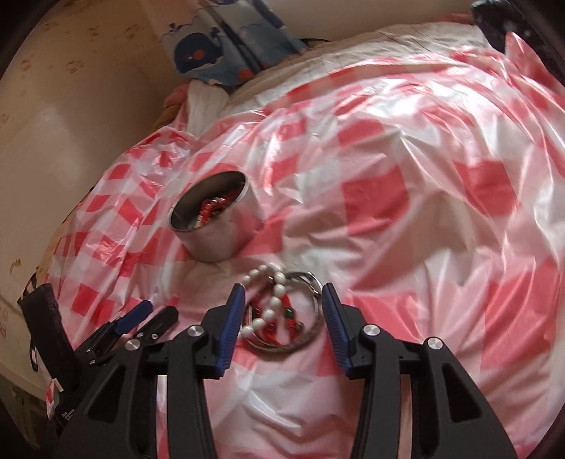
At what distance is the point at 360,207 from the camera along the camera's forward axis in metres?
0.167

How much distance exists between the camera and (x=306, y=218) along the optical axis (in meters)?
0.187

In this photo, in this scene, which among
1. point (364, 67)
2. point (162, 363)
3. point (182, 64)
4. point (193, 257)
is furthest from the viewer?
point (182, 64)

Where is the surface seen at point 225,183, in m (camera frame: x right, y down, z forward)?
(-0.069, -0.064, 0.249)

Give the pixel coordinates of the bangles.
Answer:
(312,282)

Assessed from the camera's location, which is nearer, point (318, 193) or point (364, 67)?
point (318, 193)

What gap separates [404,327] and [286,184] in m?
0.195

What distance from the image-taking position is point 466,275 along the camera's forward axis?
9.3cm

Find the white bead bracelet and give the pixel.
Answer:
(278, 294)

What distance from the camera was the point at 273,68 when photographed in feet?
2.251

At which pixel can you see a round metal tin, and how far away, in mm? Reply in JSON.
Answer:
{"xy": [218, 230], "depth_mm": 190}

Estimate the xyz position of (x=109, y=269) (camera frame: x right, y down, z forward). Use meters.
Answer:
(-0.314, 0.059, 0.297)

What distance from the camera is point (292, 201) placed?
0.223m

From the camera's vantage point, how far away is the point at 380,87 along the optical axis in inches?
10.99

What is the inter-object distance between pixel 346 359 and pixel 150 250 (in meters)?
0.285

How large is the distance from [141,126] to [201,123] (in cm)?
54.1

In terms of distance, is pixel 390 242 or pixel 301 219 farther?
pixel 301 219

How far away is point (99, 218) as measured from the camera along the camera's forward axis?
12.84 inches

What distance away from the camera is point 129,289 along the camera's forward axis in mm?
256

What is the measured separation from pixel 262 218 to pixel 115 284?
11.91 inches
